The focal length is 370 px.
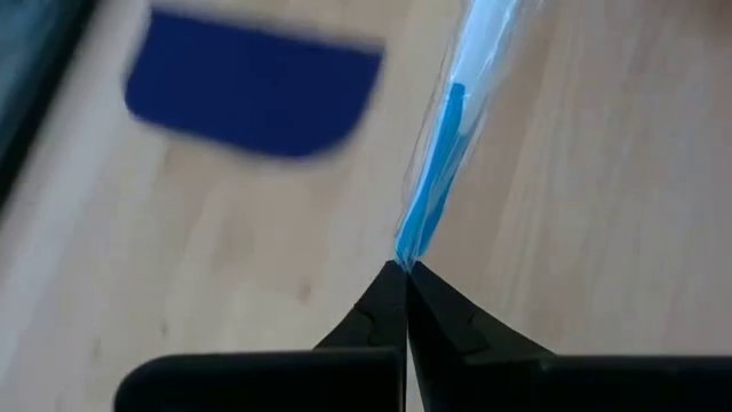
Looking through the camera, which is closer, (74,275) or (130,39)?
(74,275)

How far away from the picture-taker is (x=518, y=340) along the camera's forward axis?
63mm

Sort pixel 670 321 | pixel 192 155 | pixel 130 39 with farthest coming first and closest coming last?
pixel 130 39
pixel 192 155
pixel 670 321

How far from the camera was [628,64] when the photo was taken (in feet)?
0.714

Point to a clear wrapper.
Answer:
(440, 160)

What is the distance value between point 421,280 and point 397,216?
13.4 centimetres

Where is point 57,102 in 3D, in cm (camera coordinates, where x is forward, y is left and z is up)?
(28.5, 24.3, 8.3)

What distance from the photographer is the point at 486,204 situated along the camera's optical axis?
21.7 cm

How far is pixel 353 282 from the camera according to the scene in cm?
22.1

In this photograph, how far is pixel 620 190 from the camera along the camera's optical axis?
20.6cm

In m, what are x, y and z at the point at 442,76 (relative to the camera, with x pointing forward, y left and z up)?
(0.237, -0.047, 0.085)

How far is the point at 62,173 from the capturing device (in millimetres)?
273

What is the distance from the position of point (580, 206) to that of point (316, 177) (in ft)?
0.515

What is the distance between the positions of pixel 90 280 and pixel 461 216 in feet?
0.826

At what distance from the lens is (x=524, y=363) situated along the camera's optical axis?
41 mm

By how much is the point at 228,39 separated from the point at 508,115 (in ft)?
0.662

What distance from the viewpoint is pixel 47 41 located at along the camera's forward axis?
277 millimetres

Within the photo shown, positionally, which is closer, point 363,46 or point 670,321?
point 670,321
